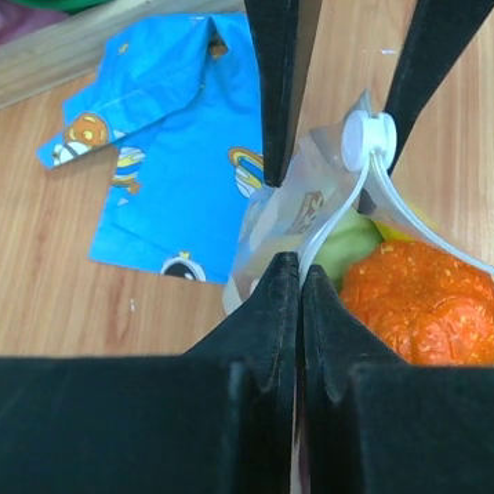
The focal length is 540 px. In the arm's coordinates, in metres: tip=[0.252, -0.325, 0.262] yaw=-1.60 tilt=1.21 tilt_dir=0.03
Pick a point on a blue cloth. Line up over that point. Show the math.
Blue cloth: pixel (173, 101)
Spot straight below the gripper: (358, 344)
Gap right in the picture ≈ -0.136 m
Gap up in the picture ≈ 0.174 m
Picture right, in the arm's axes = (cos(yaw), sin(yaw)) = (cos(-1.60), sin(-1.60)) = (-0.029, -1.000)
Picture up, in the arm's axes = (-sin(yaw), cos(yaw)) = (1.000, -0.029)
Move = gap right × picture right + gap up × picture up = -0.136 × (-0.029, -1.000) + 0.174 × (1.000, -0.029) = (0.178, 0.131) m
Target = tip + move = (0.252, -0.325) + (0.178, 0.131) = (0.430, -0.194) m
Distance to move = √(0.178² + 0.131²) = 0.221 m
Lined up before moving (within 0.02 m)? 0.221 ≥ 0.02, so no
